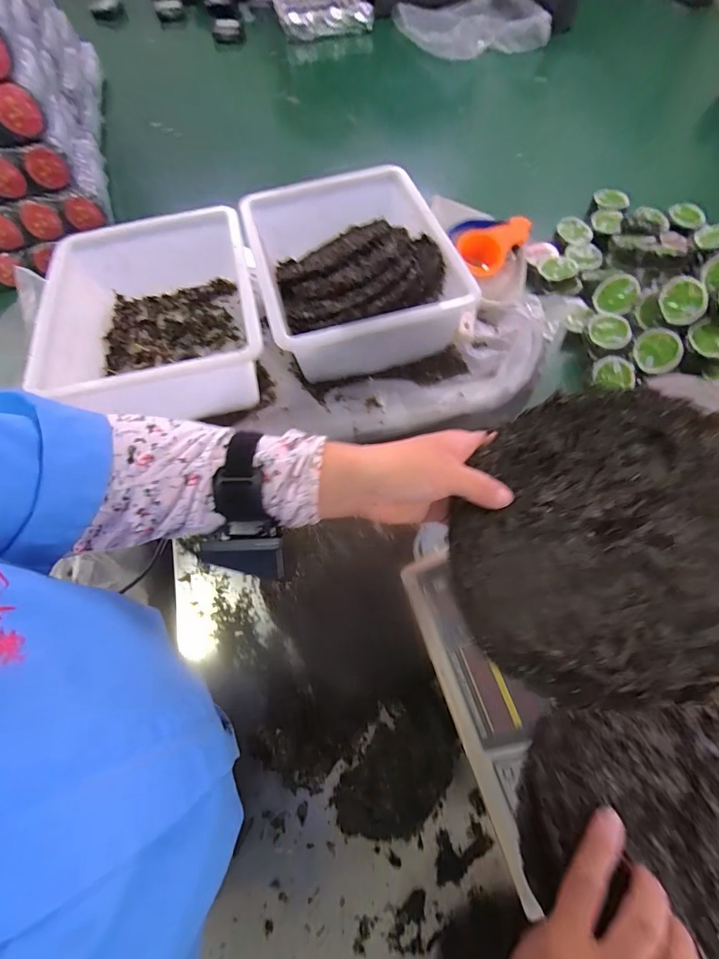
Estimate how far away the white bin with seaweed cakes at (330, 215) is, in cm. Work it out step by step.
Edge pixels: (271, 334), (476, 281)
Actual size ≈ 33.3 cm
Size in pixels = √((476 - 271)² + (334 - 281)²) = 212 px
Focal length ≈ 410 px
Depth = focal length · actual size / size in pixels = 410 · 33.3 / 212 = 64.4 cm
